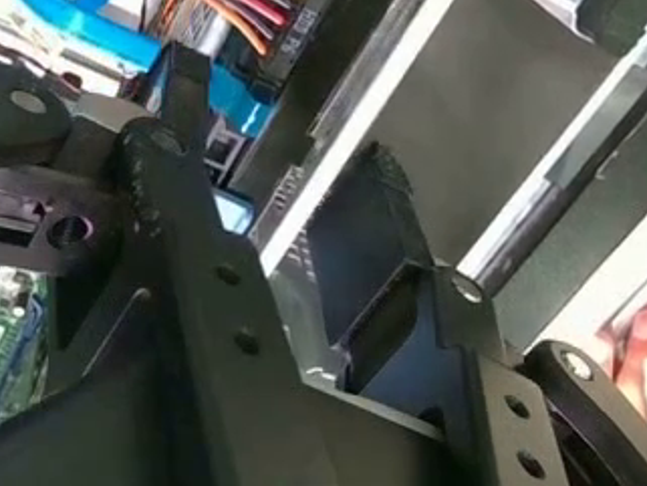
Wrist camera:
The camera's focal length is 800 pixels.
Q: How much distance lies between pixel <174, 140> and pixel <394, 51>, point to point? In centimeters, please.
A: Best guess: 7.6 cm.
Q: What distance separates pixel <394, 51> from the camera? In centimeters, please.
A: About 18.0 cm.
Q: Can you see whether pixel <93, 426> or pixel <611, 162> is farther from the camera?
A: Pixel <611, 162> is further.
Q: Say whether pixel <174, 140> sits closer to the lens than pixel <182, 392> does. Reply YES or NO.
A: NO.
